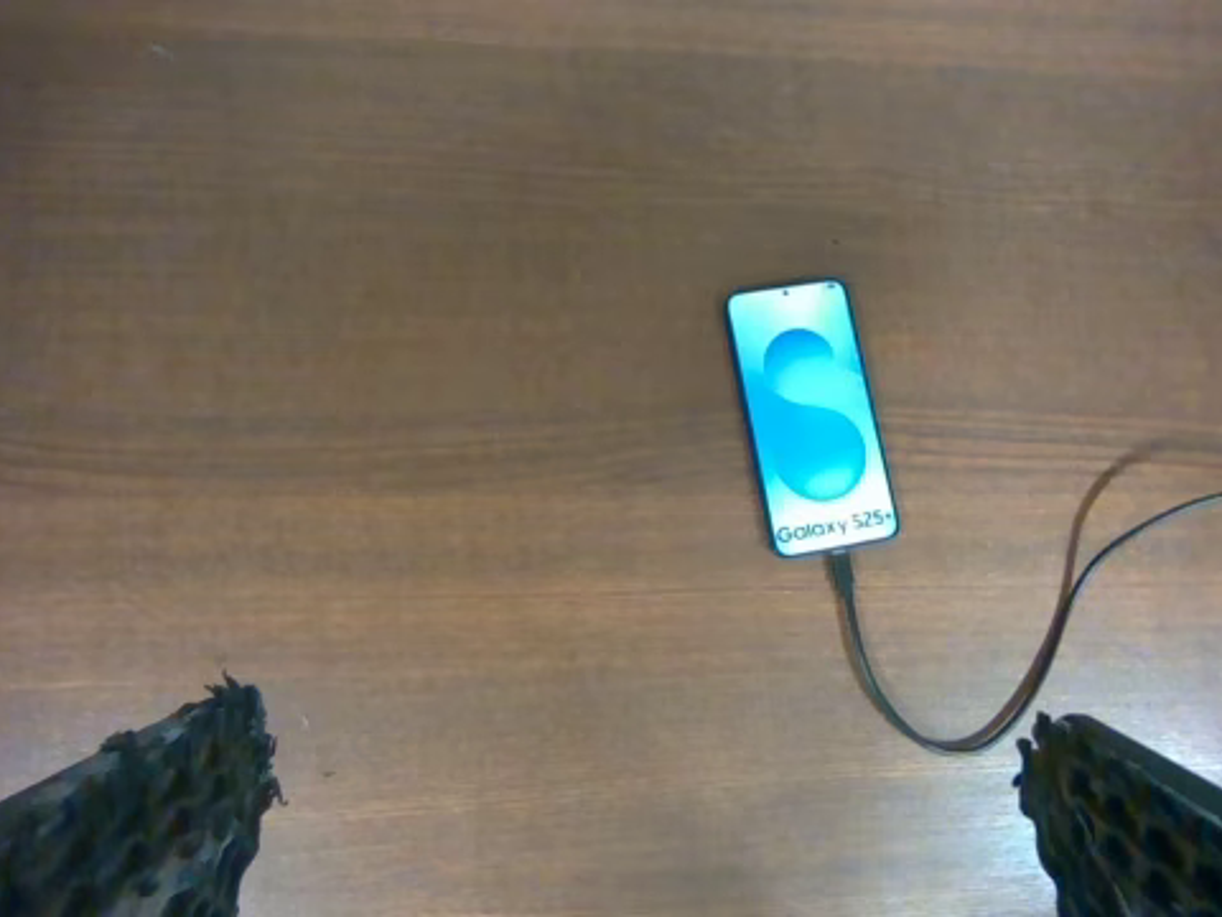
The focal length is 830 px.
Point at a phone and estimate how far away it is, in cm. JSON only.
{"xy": [795, 342], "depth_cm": 49.0}
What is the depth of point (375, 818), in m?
0.427
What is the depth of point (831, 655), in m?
0.469
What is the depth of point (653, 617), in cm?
46.1
